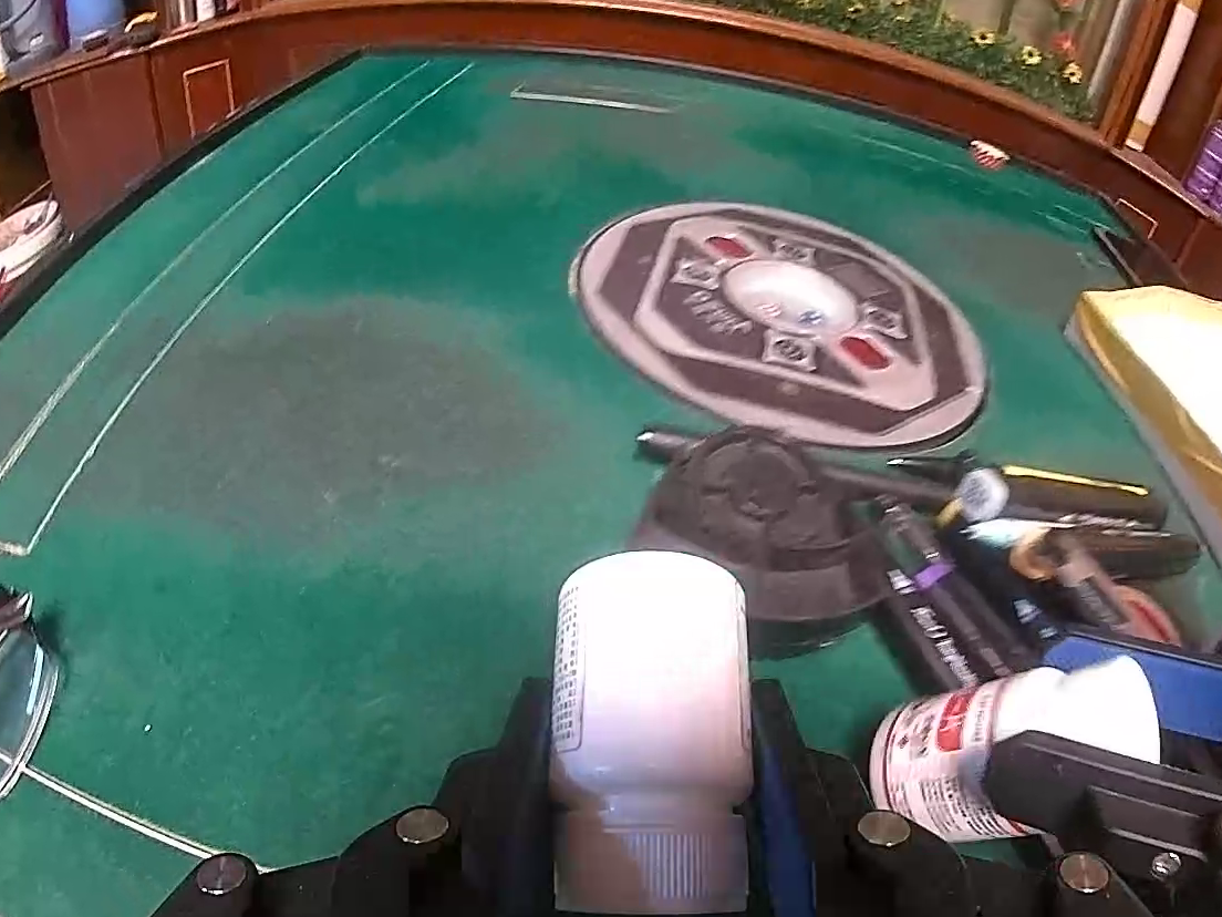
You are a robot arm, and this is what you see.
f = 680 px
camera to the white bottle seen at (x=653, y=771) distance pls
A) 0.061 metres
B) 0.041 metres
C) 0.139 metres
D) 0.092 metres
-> D) 0.092 metres
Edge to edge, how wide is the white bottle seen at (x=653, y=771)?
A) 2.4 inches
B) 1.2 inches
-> B) 1.2 inches
